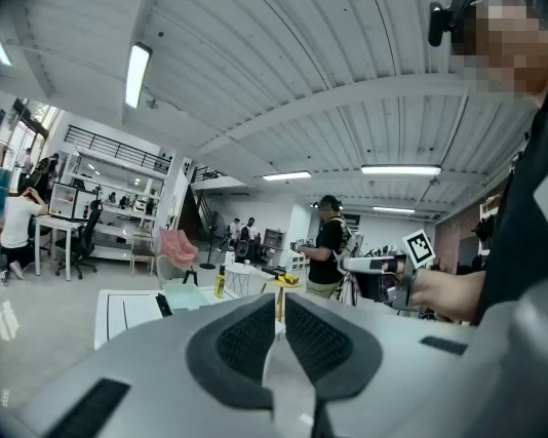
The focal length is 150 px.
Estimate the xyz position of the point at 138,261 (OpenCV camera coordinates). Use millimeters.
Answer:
(-2709, 831, 2466)

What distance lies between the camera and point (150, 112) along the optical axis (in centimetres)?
208.9

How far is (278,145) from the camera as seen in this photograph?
9.421 feet

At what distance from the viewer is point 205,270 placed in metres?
3.302

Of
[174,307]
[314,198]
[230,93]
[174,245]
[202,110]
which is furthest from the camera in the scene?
[314,198]

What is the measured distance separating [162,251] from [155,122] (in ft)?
8.508

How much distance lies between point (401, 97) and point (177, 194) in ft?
21.319

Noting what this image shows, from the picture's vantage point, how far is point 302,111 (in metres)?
1.684

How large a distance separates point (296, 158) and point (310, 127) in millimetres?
1106

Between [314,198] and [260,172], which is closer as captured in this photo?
[260,172]

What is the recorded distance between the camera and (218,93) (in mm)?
1724

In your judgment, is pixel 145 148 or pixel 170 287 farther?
pixel 145 148

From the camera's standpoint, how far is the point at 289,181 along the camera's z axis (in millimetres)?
3900

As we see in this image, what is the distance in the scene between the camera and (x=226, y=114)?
85.26 inches

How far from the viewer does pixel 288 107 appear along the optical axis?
5.754 ft

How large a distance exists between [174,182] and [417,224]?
292.62 inches

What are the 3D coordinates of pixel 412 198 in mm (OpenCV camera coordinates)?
(3920, -596, 3514)

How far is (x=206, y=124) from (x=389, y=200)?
516.5 centimetres

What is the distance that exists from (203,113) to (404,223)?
646.9 centimetres

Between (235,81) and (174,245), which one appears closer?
(235,81)

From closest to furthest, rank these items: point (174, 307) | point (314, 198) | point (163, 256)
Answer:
1. point (174, 307)
2. point (163, 256)
3. point (314, 198)

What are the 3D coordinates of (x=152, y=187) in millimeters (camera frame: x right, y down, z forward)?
(-6194, -1630, 6693)

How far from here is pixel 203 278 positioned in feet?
9.273
